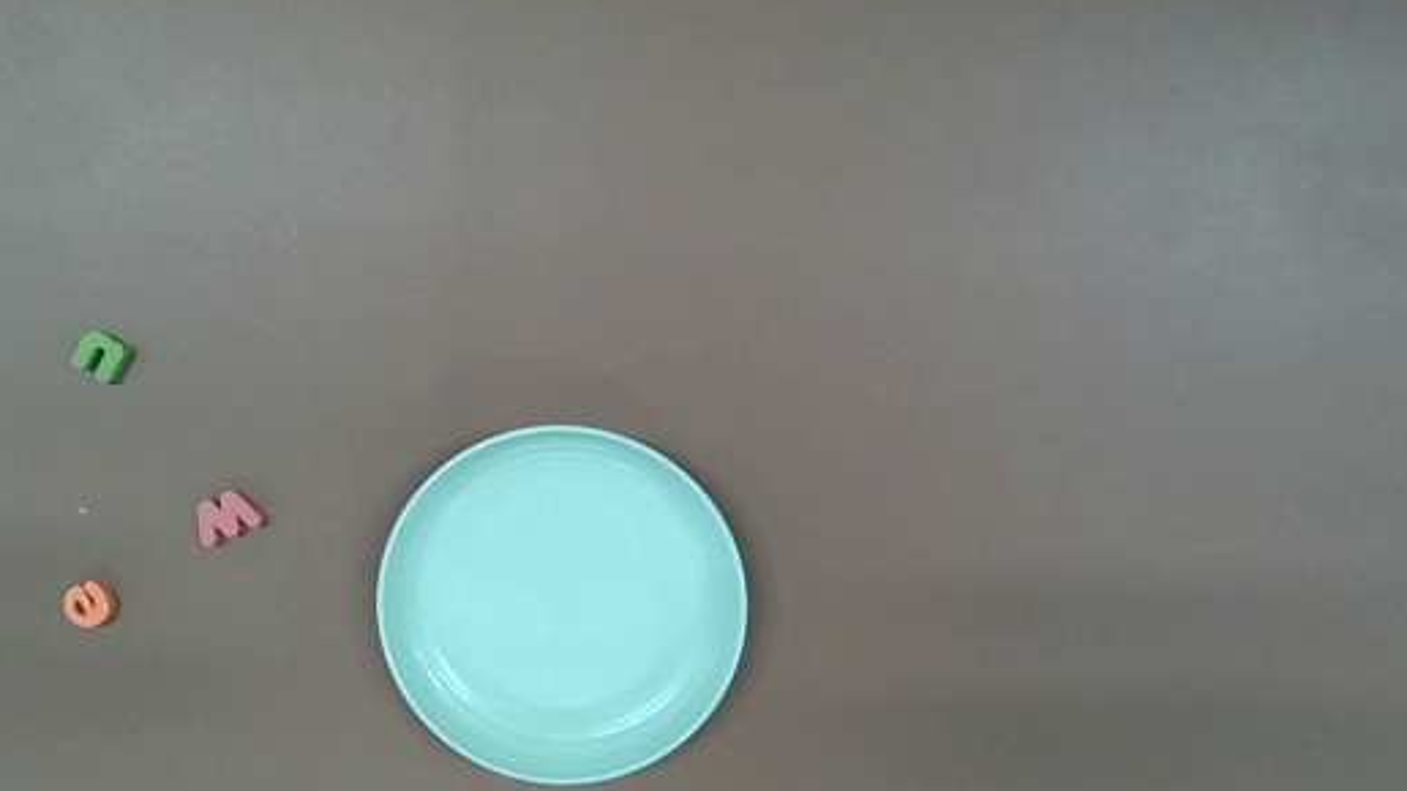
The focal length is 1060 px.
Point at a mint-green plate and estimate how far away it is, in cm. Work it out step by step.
Pixel: (565, 601)
Opposite edges: (377, 605), (745, 605)
Size in the image = 745 - 377 = 368 px
Actual size ≈ 19.8 cm
Distance from the camera = focal length × actual size / size in the image = 1060 × 19.8 / 368 = 57.0 cm
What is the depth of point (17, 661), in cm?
59.6
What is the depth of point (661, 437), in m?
0.58
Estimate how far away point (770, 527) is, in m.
0.58
